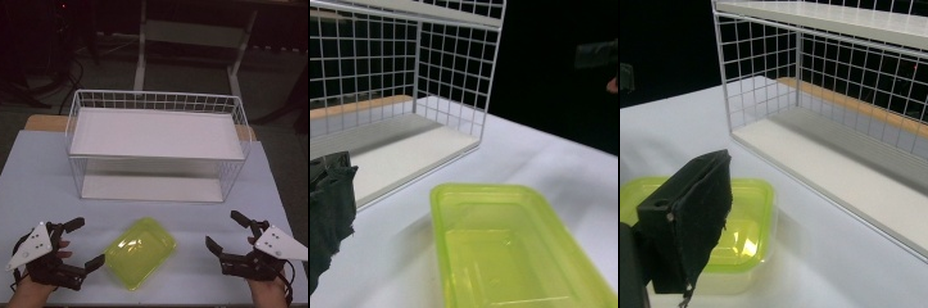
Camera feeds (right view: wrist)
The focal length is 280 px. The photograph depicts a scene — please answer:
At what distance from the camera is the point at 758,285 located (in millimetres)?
250

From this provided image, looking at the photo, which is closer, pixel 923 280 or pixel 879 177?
pixel 923 280

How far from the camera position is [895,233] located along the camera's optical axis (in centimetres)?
27.6

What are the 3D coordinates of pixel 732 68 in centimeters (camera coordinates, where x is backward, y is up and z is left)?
(-86.9, 25.9, 12.3)

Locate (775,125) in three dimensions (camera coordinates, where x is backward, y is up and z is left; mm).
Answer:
(-481, 49, -5)

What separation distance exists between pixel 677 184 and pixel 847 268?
0.748ft

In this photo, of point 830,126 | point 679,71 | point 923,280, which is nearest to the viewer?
point 923,280

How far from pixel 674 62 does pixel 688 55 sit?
0.146 ft

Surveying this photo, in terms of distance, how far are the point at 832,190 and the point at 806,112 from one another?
0.23 m

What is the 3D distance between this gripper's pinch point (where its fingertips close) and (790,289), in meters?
0.18

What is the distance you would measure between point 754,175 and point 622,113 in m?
0.33

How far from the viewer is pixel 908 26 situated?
0.26 m

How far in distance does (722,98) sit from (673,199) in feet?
1.87

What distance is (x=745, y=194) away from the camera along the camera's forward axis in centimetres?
29.7

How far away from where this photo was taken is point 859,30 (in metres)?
0.25

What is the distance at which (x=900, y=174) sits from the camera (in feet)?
1.16

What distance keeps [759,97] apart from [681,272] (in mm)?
564

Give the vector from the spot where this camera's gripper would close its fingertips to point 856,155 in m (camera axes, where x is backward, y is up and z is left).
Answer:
(-0.283, 0.004, -0.097)

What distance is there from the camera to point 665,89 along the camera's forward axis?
854mm

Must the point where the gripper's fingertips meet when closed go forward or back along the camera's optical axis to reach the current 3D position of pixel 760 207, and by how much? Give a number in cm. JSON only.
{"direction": "forward", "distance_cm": 18.9}

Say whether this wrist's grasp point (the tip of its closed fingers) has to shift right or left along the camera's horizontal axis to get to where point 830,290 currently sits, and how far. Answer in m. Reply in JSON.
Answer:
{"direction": "right", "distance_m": 0.027}

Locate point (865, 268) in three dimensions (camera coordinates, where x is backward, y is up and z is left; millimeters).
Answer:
(-256, -109, -87)

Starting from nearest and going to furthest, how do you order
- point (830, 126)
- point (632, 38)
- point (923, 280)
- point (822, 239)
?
point (923, 280)
point (822, 239)
point (830, 126)
point (632, 38)

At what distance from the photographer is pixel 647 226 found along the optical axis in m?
0.07

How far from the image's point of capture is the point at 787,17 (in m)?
0.30

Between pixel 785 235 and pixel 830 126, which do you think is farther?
pixel 830 126

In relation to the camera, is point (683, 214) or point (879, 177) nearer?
point (683, 214)
